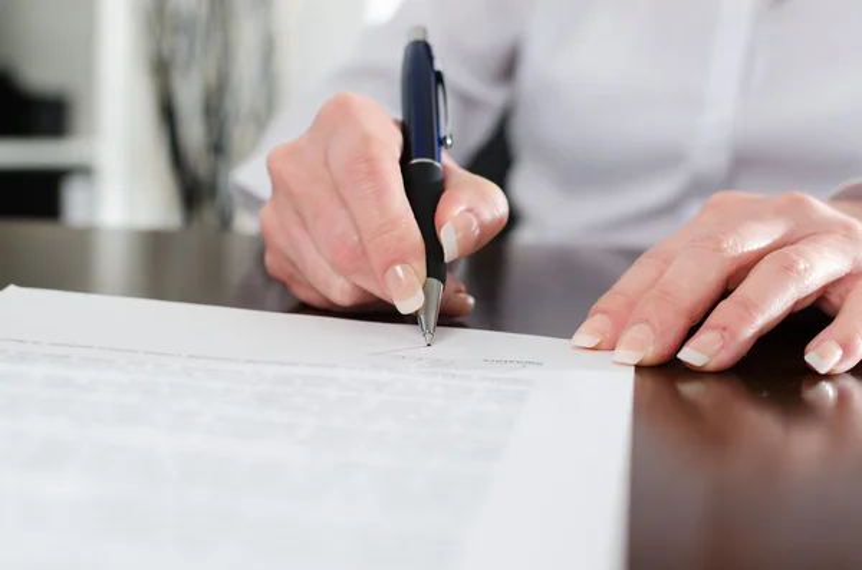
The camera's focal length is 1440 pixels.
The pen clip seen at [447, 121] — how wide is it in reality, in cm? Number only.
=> 0.4
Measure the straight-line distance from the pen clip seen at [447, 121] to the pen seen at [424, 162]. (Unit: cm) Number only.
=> 5.2
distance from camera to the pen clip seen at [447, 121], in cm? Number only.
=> 62.4
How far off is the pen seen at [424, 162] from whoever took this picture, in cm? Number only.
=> 57.8
